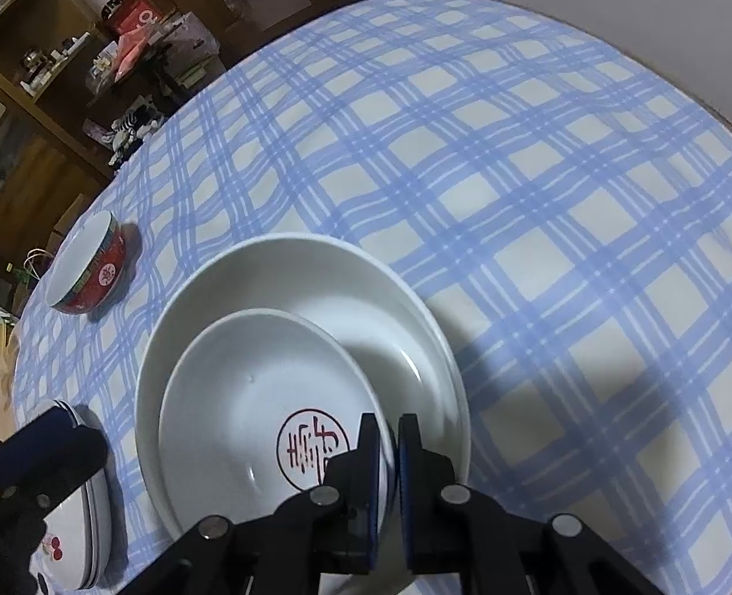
### From where the camera is, is point 359,203 the more distant one compared to point 358,540?
yes

### What is the depth value of point 568,509? Answer in a sentence.
It's roughly 11.4 centimeters from the lens.

### What distance is there between point 359,203 and point 358,540? Answer in a sentence.
My estimate is 17.9 centimeters.

### In the actual world, point 167,447 is how far from point 119,166? Tell me briefly.
Looks like 137.3 centimeters.

